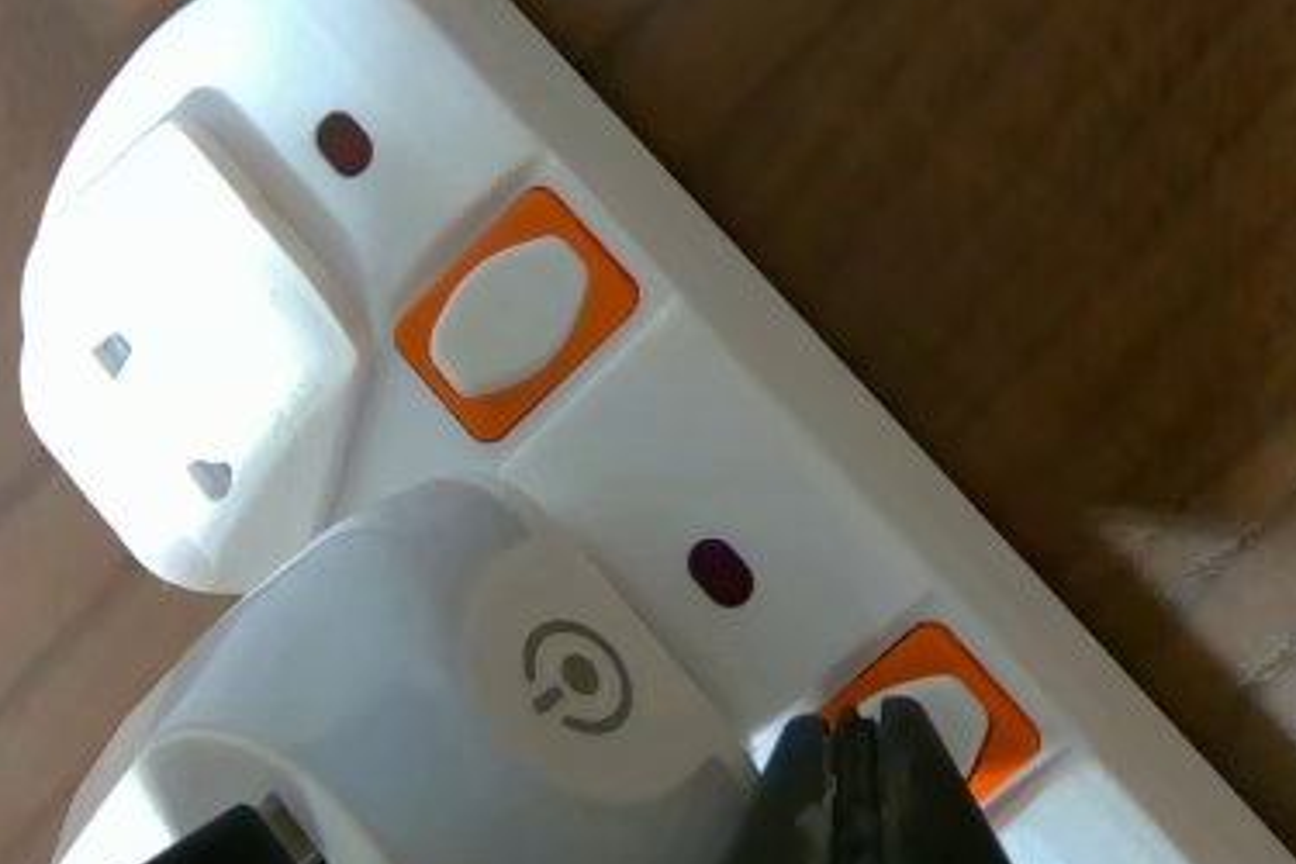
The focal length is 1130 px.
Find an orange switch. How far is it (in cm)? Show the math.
Pixel: (533, 295)
Endpoints: (435, 391), (592, 240)
Span in the image = sqrt((592 - 435)^2 + (391 - 240)^2) = 218 px
Physical span ≈ 2.1 cm
Distance = focal length * physical span / span in the image = 1130 * 2.1 / 218 = 10.9 cm
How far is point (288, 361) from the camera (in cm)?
10.9
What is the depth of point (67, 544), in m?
0.177
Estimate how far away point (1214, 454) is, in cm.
10.6
